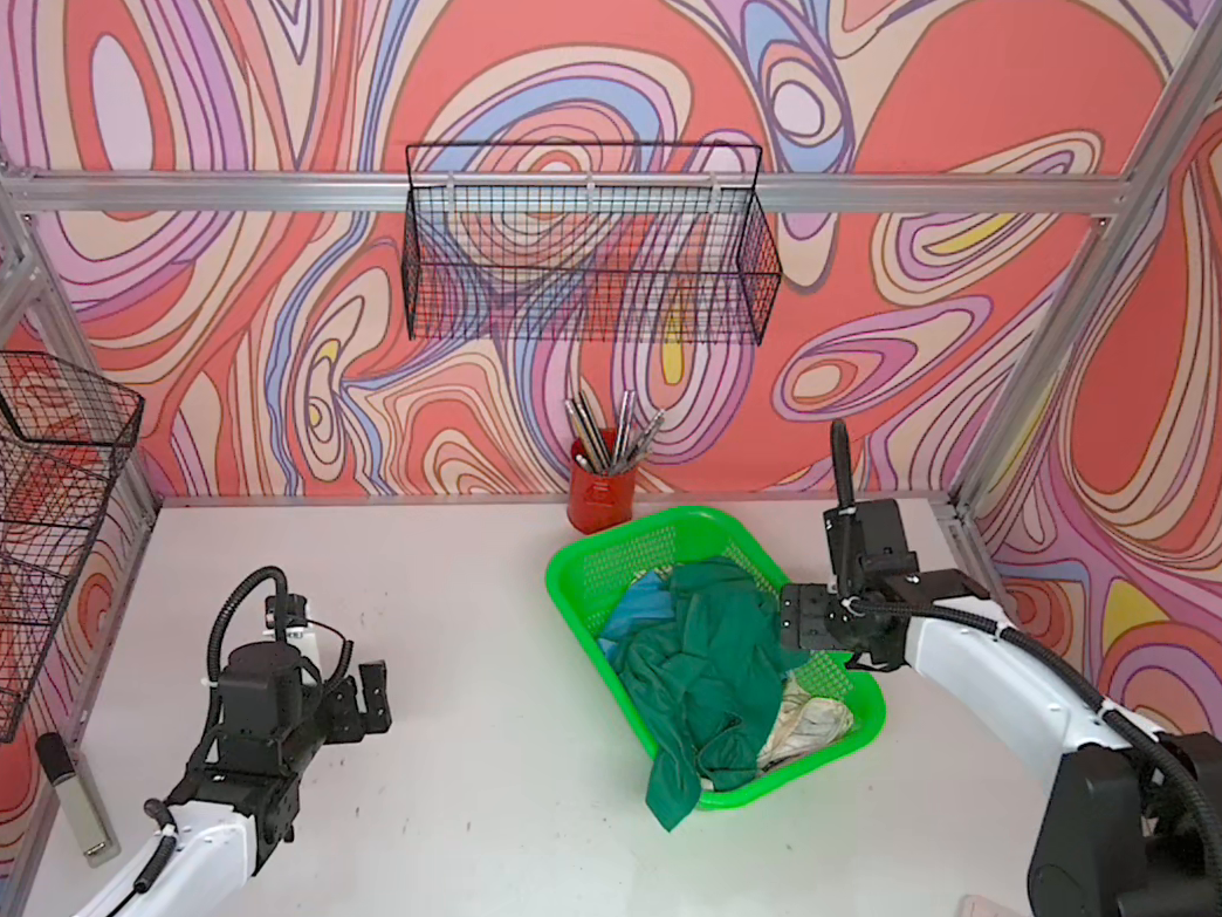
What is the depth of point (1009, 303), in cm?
105.5
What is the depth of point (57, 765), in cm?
92.1
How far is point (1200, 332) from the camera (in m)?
0.852
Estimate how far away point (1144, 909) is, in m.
0.474
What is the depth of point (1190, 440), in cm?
85.7
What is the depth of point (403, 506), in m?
1.276
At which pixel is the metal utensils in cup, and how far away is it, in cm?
(608, 452), 118.1 cm
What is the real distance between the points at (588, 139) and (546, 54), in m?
0.095
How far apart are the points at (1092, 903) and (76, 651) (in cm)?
108.1
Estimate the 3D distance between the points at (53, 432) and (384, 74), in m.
0.559
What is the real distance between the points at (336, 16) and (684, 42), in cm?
34.1
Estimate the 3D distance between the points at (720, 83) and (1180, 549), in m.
0.666
